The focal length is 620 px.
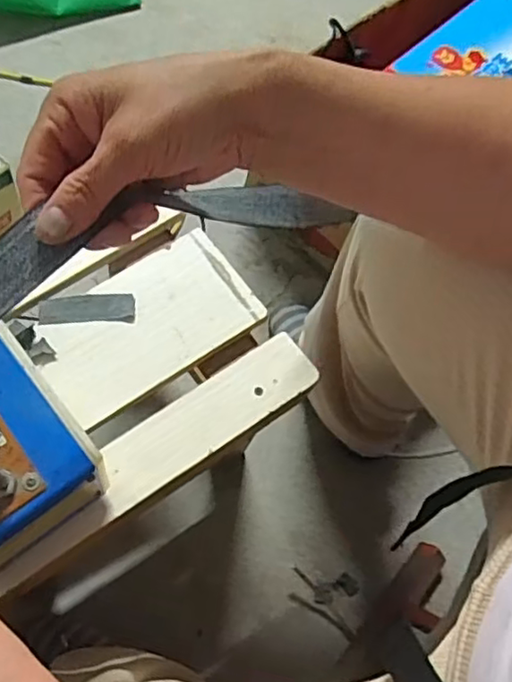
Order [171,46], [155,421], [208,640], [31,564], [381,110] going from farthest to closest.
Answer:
1. [171,46]
2. [208,640]
3. [155,421]
4. [31,564]
5. [381,110]

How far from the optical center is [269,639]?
2.401 ft

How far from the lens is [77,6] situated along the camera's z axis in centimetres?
104.0

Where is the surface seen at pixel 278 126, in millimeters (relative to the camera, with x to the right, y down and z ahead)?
(8, -105, 323)

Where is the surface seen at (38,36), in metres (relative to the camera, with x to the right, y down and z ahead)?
(-0.374, -0.517, 1.036)

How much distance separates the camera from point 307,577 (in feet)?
2.52

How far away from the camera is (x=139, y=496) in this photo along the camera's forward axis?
0.51 metres

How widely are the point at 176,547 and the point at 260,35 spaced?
857 mm

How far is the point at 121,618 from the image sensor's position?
2.285 feet

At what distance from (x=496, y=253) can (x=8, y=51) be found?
930mm

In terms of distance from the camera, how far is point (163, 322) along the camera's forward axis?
1.881 ft

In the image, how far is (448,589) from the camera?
816mm

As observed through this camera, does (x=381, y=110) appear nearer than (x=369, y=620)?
Yes

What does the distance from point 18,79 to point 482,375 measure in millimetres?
882

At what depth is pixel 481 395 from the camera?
448mm

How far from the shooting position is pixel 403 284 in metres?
0.46

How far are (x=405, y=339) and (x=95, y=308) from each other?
10.56 inches

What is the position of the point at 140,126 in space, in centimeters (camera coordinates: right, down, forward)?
(-5.4, -9.6, 28.1)

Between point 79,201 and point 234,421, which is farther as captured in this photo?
point 234,421

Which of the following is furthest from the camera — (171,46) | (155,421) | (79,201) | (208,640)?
(171,46)

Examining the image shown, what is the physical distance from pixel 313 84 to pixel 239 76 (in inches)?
1.52

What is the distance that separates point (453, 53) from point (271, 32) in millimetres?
390

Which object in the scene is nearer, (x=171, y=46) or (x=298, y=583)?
(x=298, y=583)
